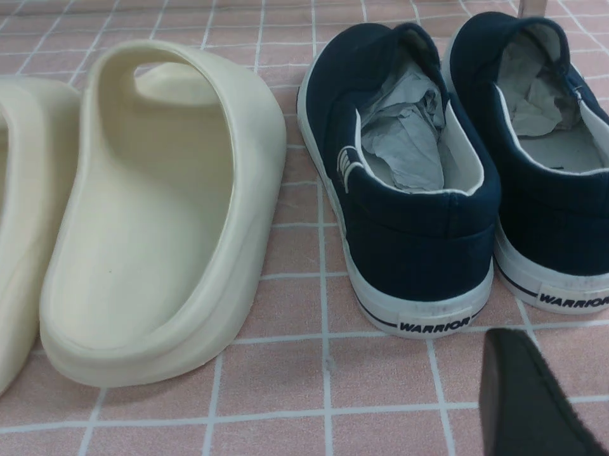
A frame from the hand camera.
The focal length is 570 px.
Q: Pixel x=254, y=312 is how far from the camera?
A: Relative to the camera, pixel x=254, y=312 sits at a depth of 0.289 m.
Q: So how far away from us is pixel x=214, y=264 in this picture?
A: Looking through the camera, pixel x=214, y=264 is about 0.263 m away.
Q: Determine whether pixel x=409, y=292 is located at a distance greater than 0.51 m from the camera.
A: no
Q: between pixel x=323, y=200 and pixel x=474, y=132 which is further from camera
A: Checking pixel x=323, y=200 against pixel x=474, y=132, the farther from the camera turns out to be pixel x=323, y=200.
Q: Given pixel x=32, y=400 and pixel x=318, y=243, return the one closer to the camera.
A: Of pixel x=32, y=400 and pixel x=318, y=243, the one in front from the camera's view is pixel x=32, y=400.
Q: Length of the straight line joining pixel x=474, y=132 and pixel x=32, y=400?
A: The direct distance between pixel x=474, y=132 and pixel x=32, y=400 works out to 0.236 m.
